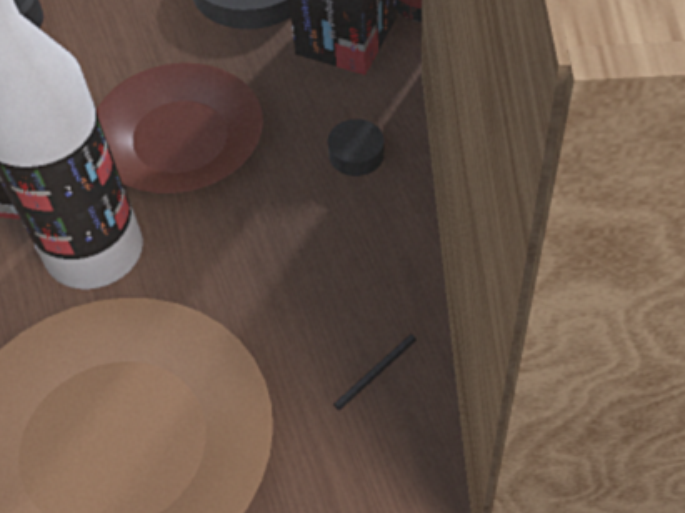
- From this vantage point, how far off is the plate at (180,127)? Tell me briefly.
- Depth: 91.2 centimeters.
- Is the surface at (270,90) or is the surface at (500,278) the farther one from the camera? Answer in a sentence.
- The surface at (270,90) sits farther back.
- whether the surface at (194,114) is farther from the viewer than the surface at (30,105)
Return a boolean.
- True
- depth from camera for the cap at (355,147)
Answer in a sentence.
- It's about 87.2 centimeters away.
- depth from camera for the surface at (139,433)
Answer in a sentence.
- Its depth is about 75.7 centimeters.
- Which one's further back, the surface at (430,164) or the surface at (32,430)? Answer in a sentence.
- The surface at (430,164), it's more distant.
